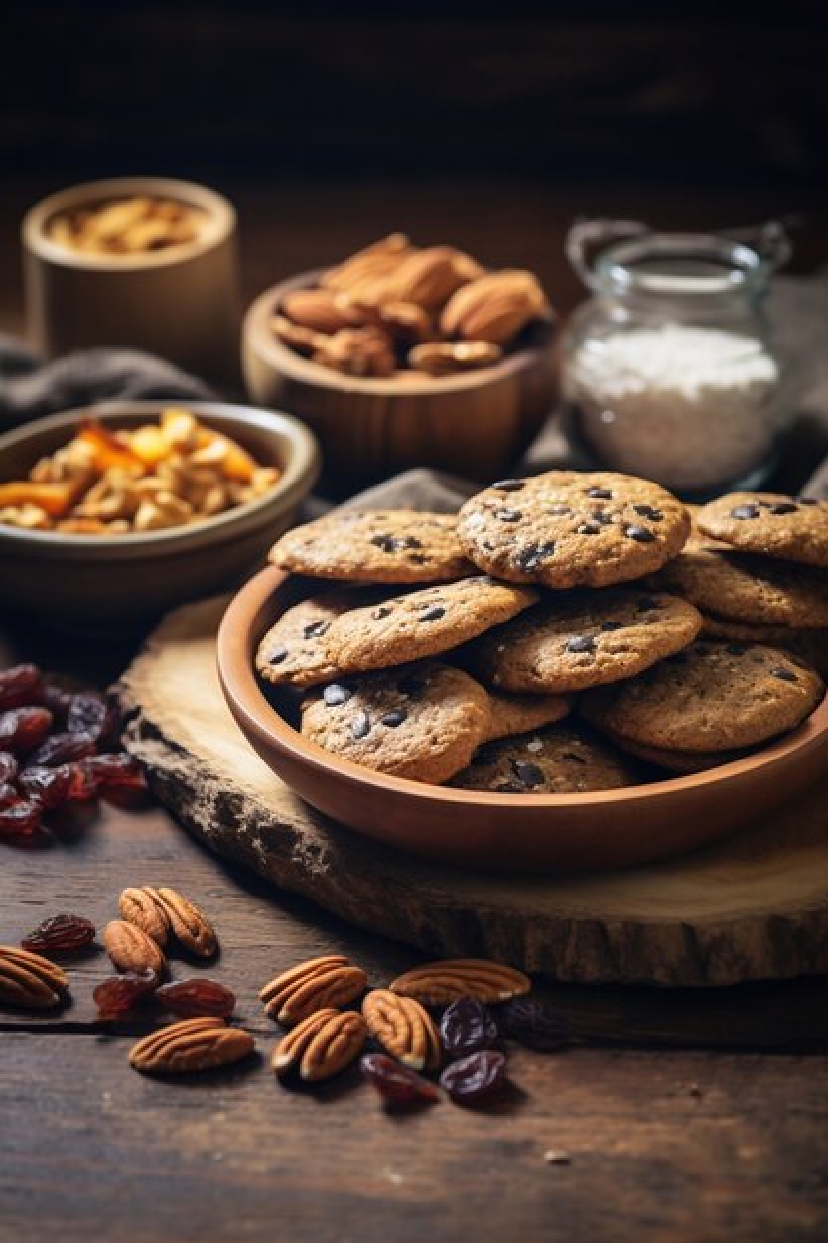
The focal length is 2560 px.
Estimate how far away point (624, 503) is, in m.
0.714
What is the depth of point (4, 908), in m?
0.709
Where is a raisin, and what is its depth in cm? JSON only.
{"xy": [396, 1081], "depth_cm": 64.6}
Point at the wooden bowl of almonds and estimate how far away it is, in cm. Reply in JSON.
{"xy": [406, 362], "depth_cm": 90.0}
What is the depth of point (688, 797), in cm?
66.4
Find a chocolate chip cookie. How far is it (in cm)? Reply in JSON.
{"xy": [584, 640], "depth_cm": 68.4}
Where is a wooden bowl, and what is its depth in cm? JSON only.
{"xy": [402, 408], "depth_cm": 87.0}
